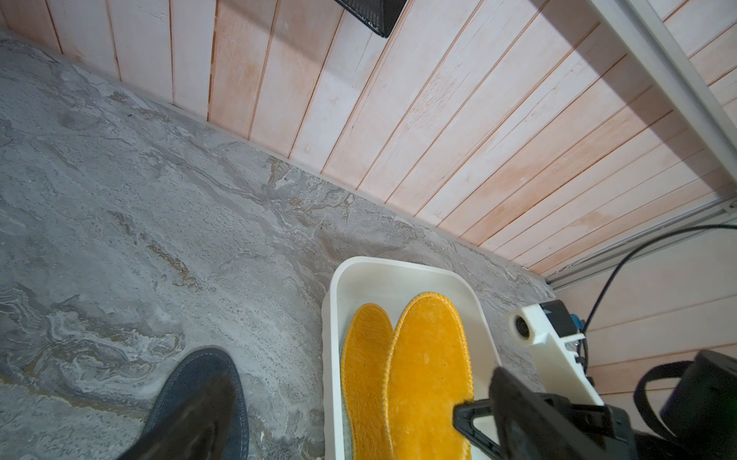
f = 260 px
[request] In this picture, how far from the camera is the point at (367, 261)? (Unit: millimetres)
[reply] 318 mm
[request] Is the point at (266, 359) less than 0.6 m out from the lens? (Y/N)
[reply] Y
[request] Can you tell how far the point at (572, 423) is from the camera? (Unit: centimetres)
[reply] 19.5 cm
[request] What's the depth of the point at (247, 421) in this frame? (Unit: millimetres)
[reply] 248 mm
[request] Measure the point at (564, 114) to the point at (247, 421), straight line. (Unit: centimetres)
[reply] 56.6 cm
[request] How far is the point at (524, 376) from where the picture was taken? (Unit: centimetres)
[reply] 46.2 cm
